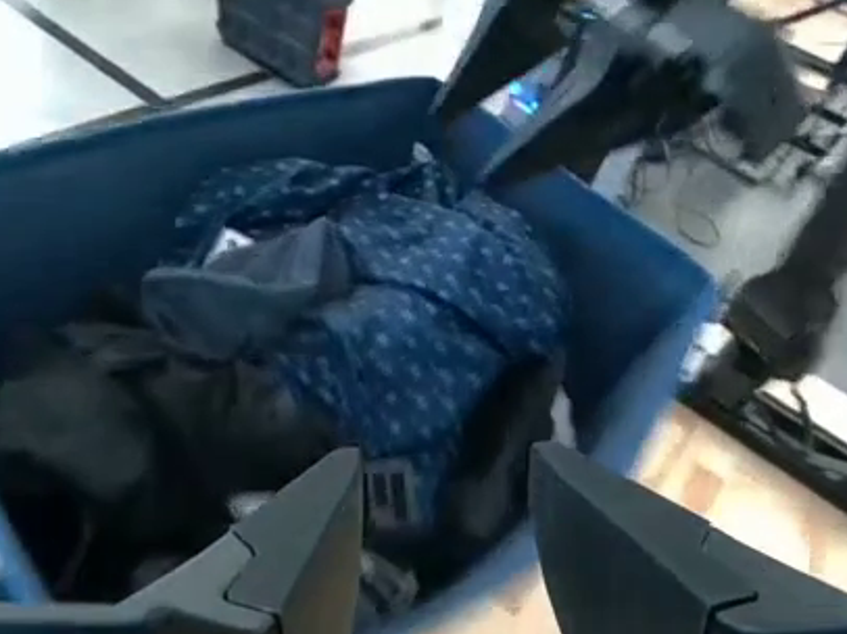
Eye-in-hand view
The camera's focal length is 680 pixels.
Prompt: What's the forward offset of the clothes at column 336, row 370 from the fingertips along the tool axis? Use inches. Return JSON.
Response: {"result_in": 8.3}

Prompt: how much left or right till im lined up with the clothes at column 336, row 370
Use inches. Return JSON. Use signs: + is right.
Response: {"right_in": -1.3}

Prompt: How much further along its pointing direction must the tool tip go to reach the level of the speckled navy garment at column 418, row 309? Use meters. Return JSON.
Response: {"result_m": 0.243}

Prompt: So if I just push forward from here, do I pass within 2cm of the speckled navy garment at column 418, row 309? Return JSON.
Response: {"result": false}

